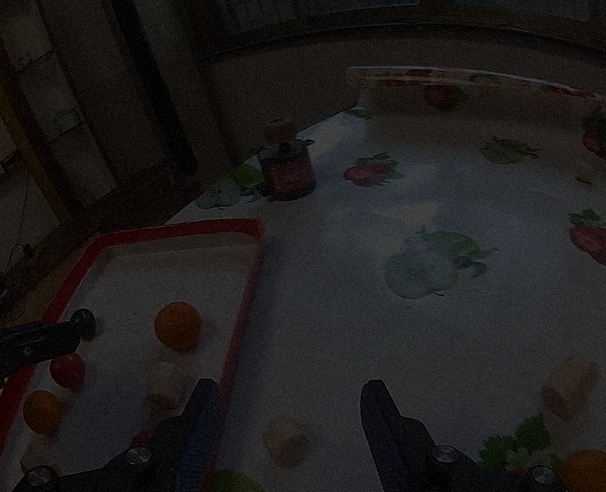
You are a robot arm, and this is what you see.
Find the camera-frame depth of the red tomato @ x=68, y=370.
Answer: About 0.222 m
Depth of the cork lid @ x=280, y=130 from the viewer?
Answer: About 0.360 m
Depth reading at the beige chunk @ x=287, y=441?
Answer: About 0.163 m
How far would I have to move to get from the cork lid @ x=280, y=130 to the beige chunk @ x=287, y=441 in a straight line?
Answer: About 0.299 m
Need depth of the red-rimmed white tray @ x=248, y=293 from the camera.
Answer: About 0.261 m
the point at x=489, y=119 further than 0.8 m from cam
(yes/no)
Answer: No
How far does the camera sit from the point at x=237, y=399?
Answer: About 0.214 m
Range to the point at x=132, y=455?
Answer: About 0.067 m
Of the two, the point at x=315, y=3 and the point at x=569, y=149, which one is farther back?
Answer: The point at x=315, y=3
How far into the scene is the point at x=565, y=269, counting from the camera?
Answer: About 0.234 m
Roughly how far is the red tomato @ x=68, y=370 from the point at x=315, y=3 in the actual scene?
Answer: About 1.827 m
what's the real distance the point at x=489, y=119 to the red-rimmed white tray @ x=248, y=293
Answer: About 0.464 m
